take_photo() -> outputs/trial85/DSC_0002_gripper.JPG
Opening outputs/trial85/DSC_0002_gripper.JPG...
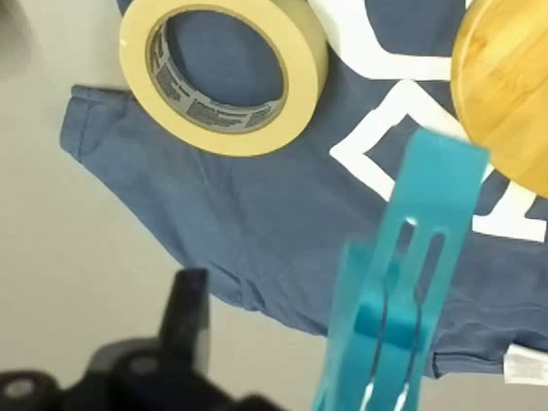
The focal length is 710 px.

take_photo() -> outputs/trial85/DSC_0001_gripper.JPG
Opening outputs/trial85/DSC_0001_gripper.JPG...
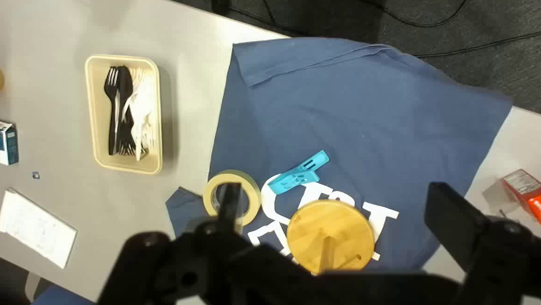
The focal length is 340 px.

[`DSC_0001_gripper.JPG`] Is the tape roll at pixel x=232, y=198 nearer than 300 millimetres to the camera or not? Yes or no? yes
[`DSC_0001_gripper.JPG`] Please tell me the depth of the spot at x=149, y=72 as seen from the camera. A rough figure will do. Somewhere near 628 millimetres.
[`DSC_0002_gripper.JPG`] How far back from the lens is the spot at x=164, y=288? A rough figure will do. Approximately 604 millimetres.
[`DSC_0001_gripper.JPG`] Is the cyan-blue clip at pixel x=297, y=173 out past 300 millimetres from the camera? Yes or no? yes
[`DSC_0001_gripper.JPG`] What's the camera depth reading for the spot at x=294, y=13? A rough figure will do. The spot at x=294, y=13 sits about 1270 millimetres away.
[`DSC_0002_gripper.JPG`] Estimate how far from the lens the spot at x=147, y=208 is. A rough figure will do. It's about 516 millimetres away.
